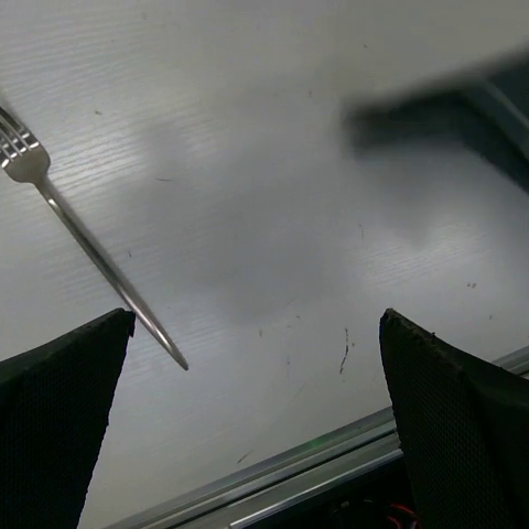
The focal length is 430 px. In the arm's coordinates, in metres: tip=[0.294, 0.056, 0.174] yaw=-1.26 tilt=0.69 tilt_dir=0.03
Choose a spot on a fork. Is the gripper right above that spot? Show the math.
Fork: pixel (10, 142)
Spot straight below the gripper: (209, 241)
Offset right in the image ~ -0.120 m
Offset up in the image ~ 0.065 m
Image right, in the arm's axes = (cos(yaw), sin(yaw)) = (cos(-1.26), sin(-1.26)) = (0.306, -0.952)
Image up, in the arm's axes = (-sin(yaw), cos(yaw)) = (0.952, 0.306)
Move = offset right * image right + offset up * image up = -0.120 * (0.306, -0.952) + 0.065 * (0.952, 0.306) = (0.025, 0.134) m
Target = tip + move = (0.294, 0.056) + (0.025, 0.134) = (0.319, 0.190) m
Length of the move = sqrt(0.025**2 + 0.134**2) = 0.136 m
Lined up (within 0.02 m)? 0.136 >= 0.02, so no
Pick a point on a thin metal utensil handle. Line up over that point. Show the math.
Thin metal utensil handle: pixel (98, 256)
Spot straight below the gripper: (209, 241)
Offset right in the image ~ -0.075 m
Offset up in the image ~ -0.007 m
Image right, in the arm's axes = (cos(yaw), sin(yaw)) = (cos(-1.26), sin(-1.26)) = (0.306, -0.952)
Image up, in the arm's axes = (-sin(yaw), cos(yaw)) = (0.952, 0.306)
Move = offset right * image right + offset up * image up = -0.075 * (0.306, -0.952) + (-0.007) * (0.952, 0.306) = (-0.030, 0.069) m
Target = tip + move = (0.294, 0.056) + (-0.030, 0.069) = (0.264, 0.125) m
Length of the move = sqrt((-0.030)**2 + 0.069**2) = 0.075 m
Lined up before moving (within 0.02 m)? 0.075 >= 0.02, so no
